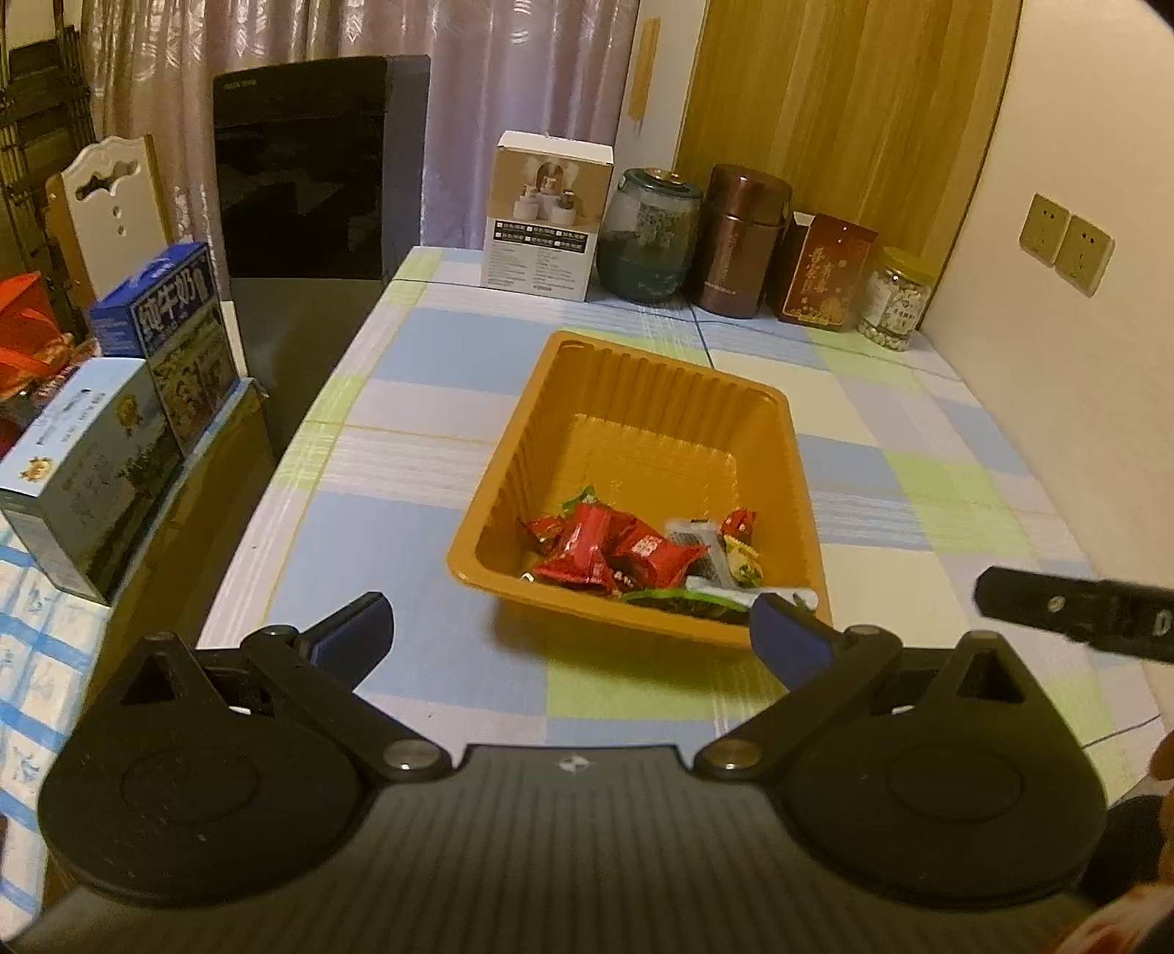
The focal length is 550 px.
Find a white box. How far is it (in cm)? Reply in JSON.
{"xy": [548, 190], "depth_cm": 56.1}
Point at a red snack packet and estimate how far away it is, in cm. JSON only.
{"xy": [654, 561], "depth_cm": 33.0}
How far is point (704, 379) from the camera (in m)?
0.454
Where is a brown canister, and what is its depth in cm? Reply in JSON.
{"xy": [748, 203], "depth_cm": 60.3}
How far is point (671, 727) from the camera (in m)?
0.283
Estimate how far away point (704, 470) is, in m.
0.459
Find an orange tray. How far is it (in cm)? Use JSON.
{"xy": [670, 439], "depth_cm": 48.0}
